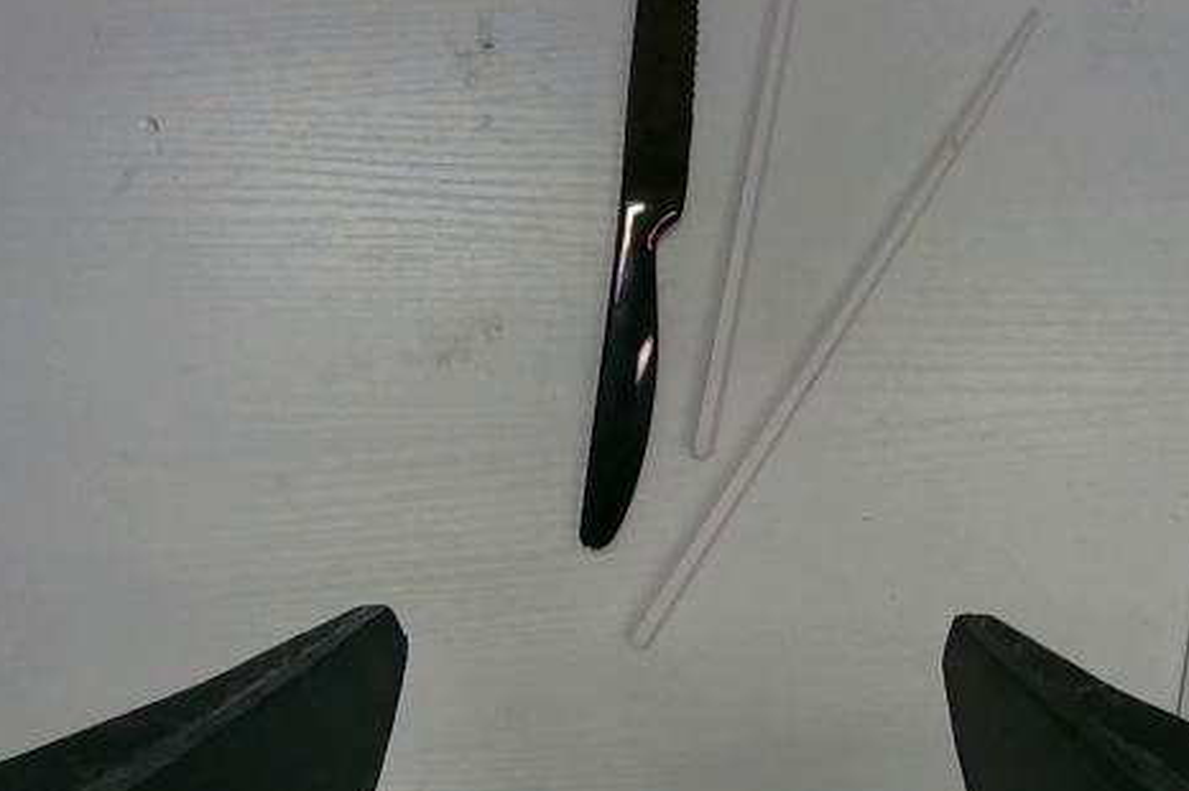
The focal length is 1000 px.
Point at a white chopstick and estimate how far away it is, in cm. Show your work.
Position in the image: (965, 121)
Edges: (633, 646), (1033, 12)
Apparent span = sqrt((1033 - 633)^2 + (646 - 12)^2) = 750 px
True span ≈ 23.3 cm
Depth = focal length * true span / apparent span = 1000 * 23.3 / 750 = 31.1 cm
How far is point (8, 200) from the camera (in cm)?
27.1
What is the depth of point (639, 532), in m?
0.304
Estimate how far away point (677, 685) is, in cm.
31.0
